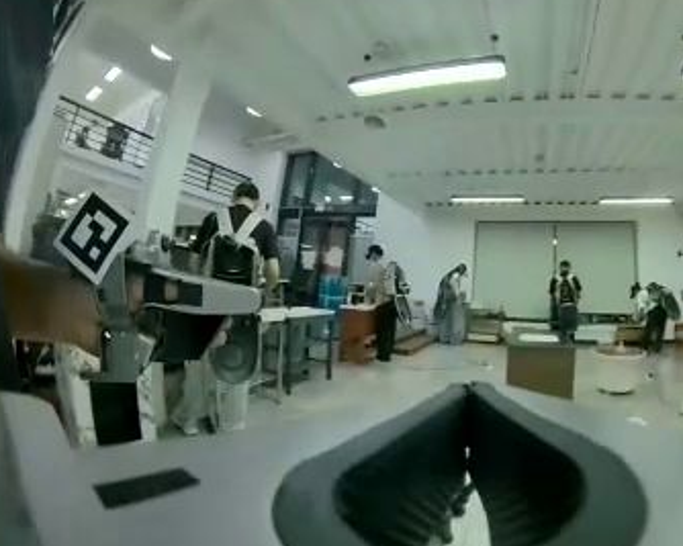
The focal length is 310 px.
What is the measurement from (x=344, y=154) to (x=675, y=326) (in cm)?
594.0

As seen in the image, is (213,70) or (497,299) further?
(497,299)

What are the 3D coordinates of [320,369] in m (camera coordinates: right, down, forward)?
(-0.295, 1.178, 3.961)

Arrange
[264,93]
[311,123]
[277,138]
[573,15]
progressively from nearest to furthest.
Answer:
1. [573,15]
2. [264,93]
3. [311,123]
4. [277,138]

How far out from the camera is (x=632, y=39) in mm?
1058

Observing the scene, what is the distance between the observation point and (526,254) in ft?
15.838

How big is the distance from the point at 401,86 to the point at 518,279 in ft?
14.166

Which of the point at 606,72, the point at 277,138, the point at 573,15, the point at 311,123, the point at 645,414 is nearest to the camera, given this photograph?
the point at 573,15

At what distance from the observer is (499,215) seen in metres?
5.149

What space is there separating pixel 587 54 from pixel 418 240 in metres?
4.932

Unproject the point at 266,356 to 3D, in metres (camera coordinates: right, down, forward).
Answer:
(-0.720, 0.783, 3.081)

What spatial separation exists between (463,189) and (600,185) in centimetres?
228.9

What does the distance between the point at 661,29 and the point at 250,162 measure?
10385 millimetres

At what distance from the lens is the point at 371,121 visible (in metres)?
2.541

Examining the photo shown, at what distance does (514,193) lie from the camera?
4430 mm

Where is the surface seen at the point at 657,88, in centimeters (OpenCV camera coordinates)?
(243.1, -152.0, 132.6)

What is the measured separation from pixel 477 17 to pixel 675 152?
315.5cm

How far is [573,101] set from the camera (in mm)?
1894

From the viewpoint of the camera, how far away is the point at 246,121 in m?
8.793

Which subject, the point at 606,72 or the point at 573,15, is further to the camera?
the point at 606,72

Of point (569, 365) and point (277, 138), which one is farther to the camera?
point (277, 138)

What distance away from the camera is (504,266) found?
16.762ft

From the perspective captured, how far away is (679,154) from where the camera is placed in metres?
2.007
